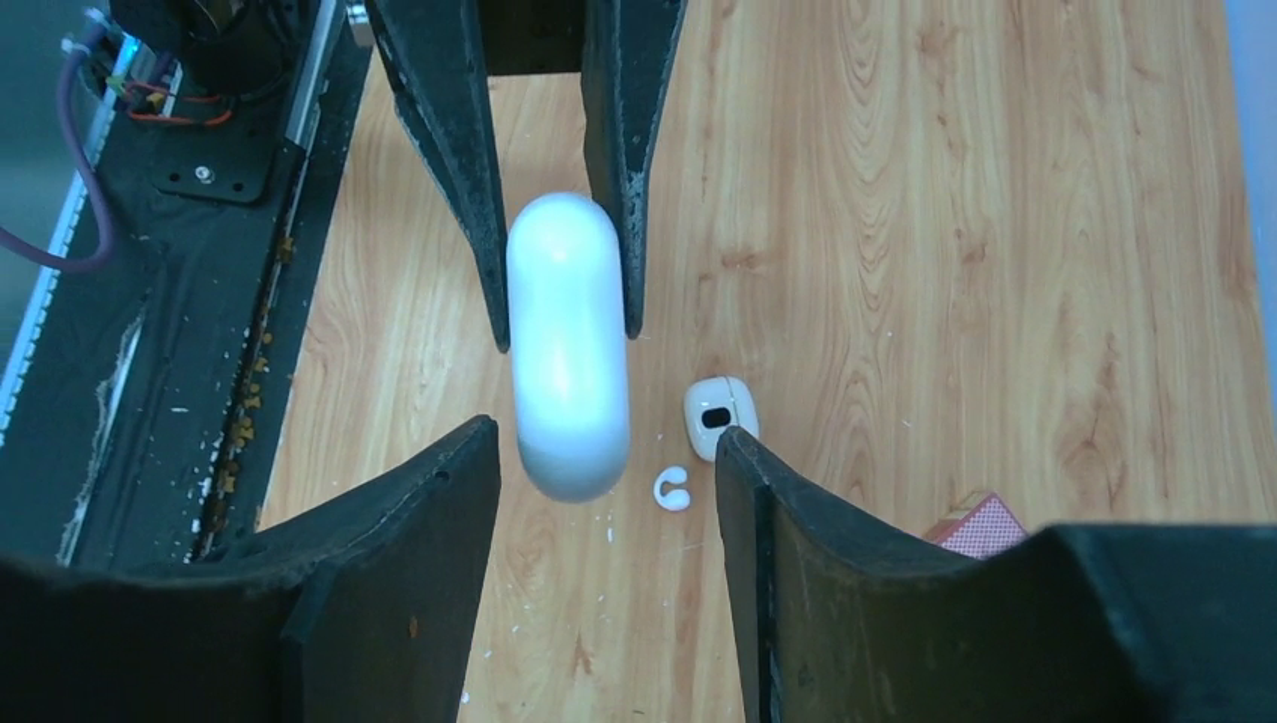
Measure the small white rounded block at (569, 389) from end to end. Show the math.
Real size ≈ 6.5 cm
Edges: (559, 193), (575, 501)
Size in pixels = √((575 − 559)² + (501 − 193)²) = 308 px
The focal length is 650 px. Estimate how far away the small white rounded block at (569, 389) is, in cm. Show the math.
Depth = focal length × real size ÷ size in pixels = 650 × 6.5 ÷ 308 = 13.7 cm
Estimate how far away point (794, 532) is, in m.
0.082
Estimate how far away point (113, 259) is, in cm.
40.6
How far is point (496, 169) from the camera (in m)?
0.134
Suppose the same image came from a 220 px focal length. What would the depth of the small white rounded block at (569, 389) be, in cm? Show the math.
Depth = focal length × real size ÷ size in pixels = 220 × 6.5 ÷ 308 = 4.6 cm
